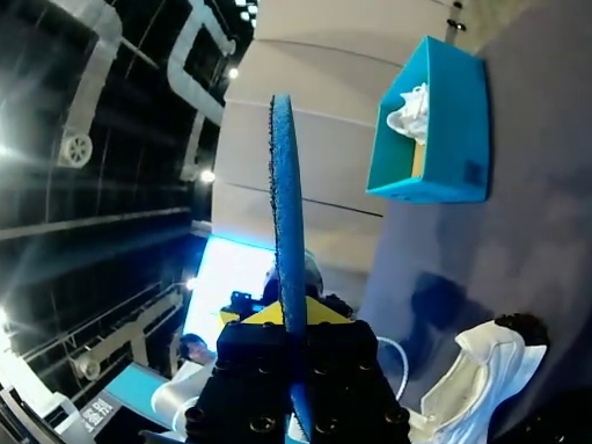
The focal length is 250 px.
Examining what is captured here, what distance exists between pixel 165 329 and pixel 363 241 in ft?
19.107

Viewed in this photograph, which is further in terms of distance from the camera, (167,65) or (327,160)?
(167,65)

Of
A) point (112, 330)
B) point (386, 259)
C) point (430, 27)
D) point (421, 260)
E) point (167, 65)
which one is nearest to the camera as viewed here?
point (421, 260)

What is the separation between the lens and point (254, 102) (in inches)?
66.83

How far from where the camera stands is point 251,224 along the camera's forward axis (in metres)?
2.092

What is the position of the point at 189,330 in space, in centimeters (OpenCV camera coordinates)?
(-88.1, 91.4, 174.8)

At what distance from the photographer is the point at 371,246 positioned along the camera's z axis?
202.4 cm

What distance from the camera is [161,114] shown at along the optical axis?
154.62 inches

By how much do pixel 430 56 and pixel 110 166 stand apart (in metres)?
4.529

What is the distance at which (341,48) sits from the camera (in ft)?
5.738

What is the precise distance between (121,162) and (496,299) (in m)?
4.770

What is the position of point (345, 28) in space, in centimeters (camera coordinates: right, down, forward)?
(43.6, -168.4, 160.6)

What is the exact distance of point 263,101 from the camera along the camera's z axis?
169.9cm

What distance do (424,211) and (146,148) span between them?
4783mm

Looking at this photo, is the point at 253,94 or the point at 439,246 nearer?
the point at 439,246

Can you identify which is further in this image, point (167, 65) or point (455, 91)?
point (167, 65)

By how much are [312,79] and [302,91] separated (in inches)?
5.92

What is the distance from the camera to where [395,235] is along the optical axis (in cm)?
75.1

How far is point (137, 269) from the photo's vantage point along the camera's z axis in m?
4.310

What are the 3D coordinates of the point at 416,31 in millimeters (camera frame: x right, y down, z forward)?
(1090, -1693, 1493)

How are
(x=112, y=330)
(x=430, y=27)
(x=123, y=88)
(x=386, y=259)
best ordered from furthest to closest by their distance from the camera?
(x=112, y=330) → (x=123, y=88) → (x=430, y=27) → (x=386, y=259)

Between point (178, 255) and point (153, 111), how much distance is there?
11.087ft

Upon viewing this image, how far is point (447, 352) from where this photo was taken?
33.3 centimetres
